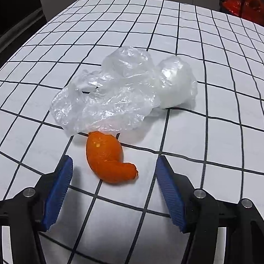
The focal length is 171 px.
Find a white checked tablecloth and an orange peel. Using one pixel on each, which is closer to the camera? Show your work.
White checked tablecloth: pixel (237, 70), depth ≈ 17.8 cm
Orange peel: pixel (107, 161), depth ≈ 11.5 cm
Comparison: 11.5 < 17.8
Closer to the camera: orange peel
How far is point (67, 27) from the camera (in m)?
0.288
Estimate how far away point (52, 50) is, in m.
0.242
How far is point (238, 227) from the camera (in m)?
0.048
